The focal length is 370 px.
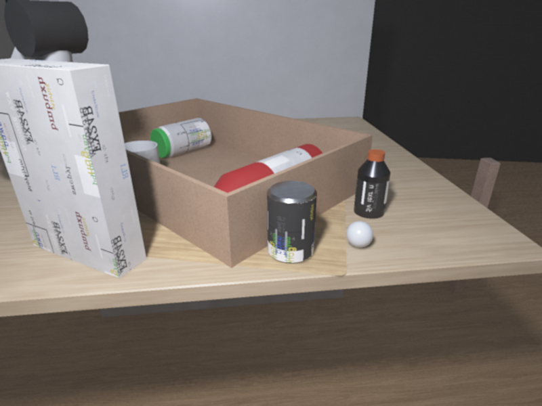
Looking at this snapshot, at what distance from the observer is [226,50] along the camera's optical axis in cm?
124.9

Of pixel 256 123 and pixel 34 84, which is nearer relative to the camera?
pixel 34 84

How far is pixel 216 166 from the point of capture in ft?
3.05

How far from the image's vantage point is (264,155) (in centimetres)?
99.3

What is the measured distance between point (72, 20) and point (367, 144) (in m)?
0.56

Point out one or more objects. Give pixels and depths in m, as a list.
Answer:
- ball (360, 234): 0.575 m
- jar (181, 137): 0.961 m
- box (70, 162): 0.471 m
- can (291, 220): 0.523 m

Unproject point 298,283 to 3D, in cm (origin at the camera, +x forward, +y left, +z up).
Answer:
(53.6, -4.0, -11.8)

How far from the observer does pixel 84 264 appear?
0.56m

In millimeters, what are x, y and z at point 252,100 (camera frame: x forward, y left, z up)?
(1334, 68, 374)

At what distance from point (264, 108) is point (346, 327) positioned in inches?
39.91

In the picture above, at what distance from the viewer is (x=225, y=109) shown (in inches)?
40.86

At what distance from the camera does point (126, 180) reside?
50.6 cm

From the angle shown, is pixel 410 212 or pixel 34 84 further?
pixel 410 212

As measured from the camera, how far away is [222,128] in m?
1.08

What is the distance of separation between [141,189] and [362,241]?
1.335 ft

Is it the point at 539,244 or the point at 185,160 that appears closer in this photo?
the point at 185,160

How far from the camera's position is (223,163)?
3.106ft

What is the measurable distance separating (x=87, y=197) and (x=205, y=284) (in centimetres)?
19.7
